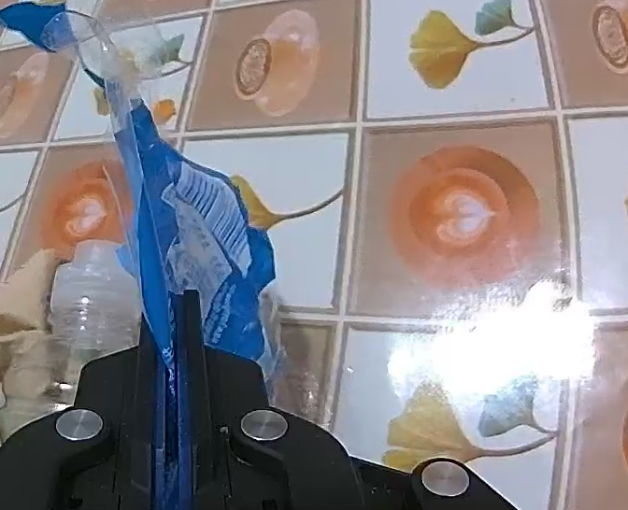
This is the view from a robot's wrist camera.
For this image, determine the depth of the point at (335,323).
23 cm.
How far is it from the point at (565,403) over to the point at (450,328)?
6 cm.
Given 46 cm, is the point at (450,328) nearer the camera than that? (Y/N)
Y.
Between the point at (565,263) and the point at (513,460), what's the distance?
8 cm.
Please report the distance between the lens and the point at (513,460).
20 cm.
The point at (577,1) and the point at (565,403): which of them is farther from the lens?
The point at (577,1).
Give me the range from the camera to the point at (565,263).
22 cm.
